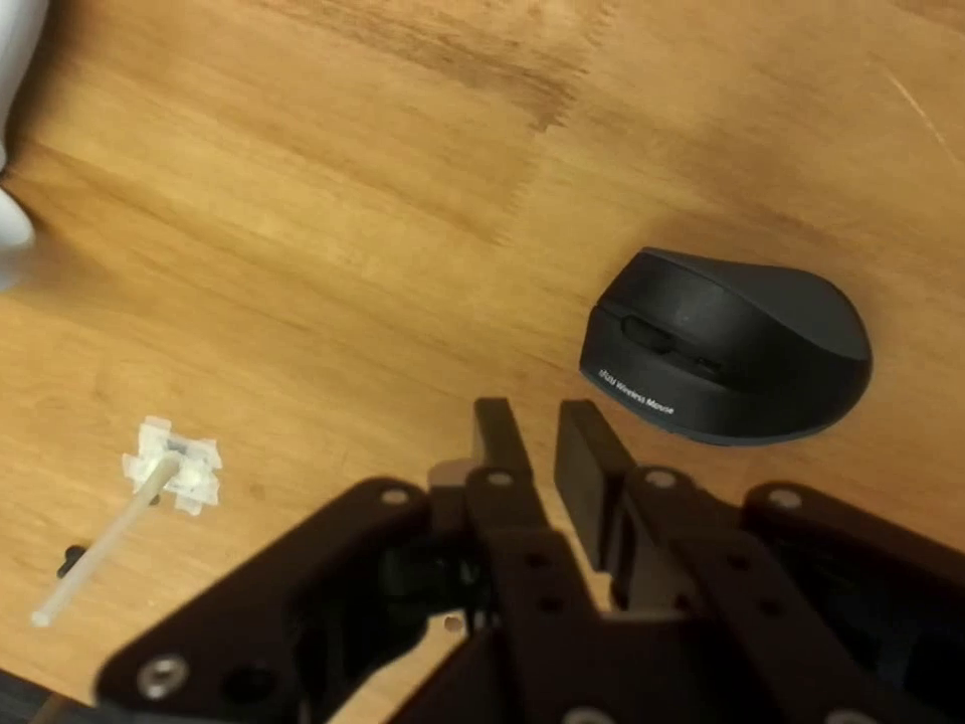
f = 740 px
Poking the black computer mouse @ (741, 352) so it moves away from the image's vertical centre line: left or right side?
Left.

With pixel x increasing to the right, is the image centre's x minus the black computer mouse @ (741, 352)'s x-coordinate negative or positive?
Negative.

